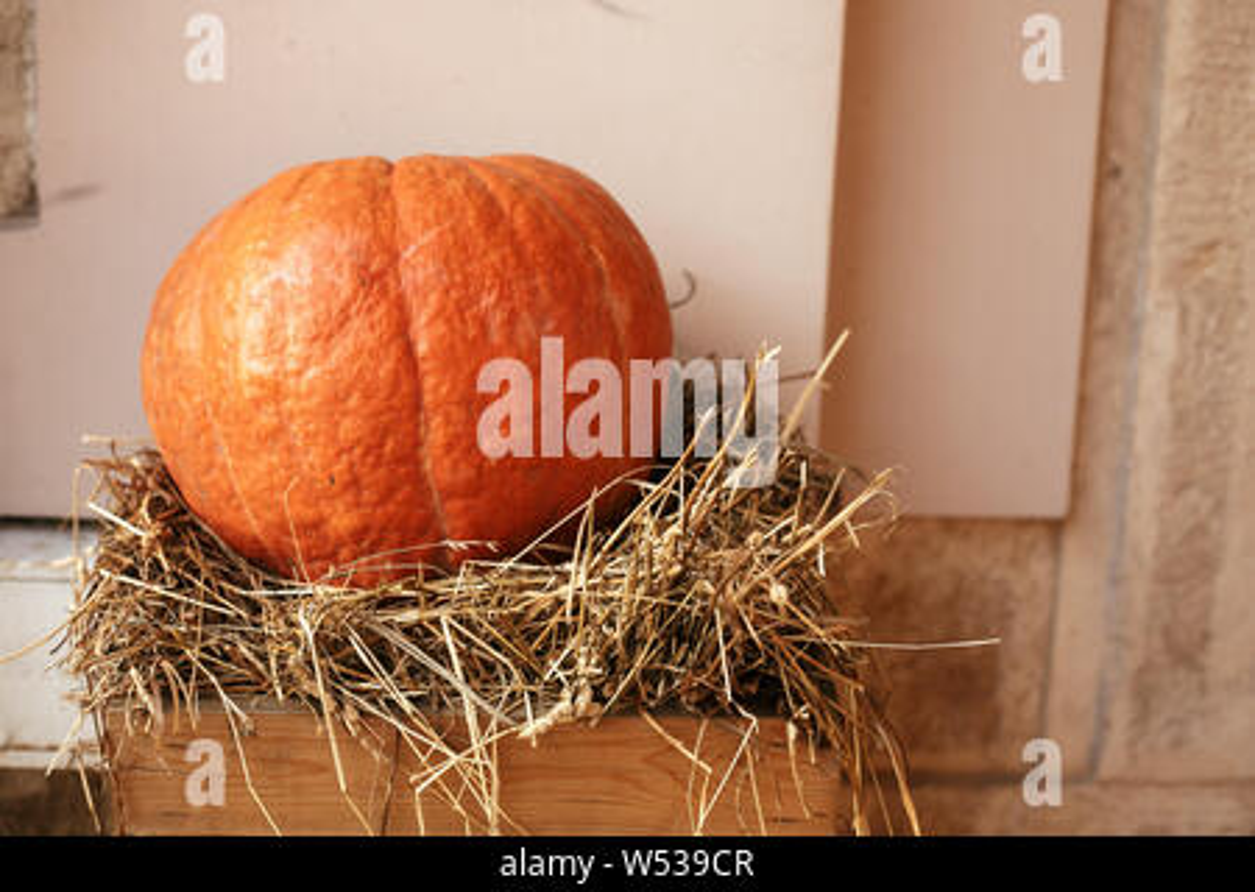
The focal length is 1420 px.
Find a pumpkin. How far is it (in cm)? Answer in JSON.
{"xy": [389, 358], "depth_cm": 79.5}
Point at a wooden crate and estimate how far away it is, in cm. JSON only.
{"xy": [528, 781], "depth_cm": 76.2}
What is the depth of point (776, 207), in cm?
107.4
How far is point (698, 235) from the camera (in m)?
1.074
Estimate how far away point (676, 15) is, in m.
1.046
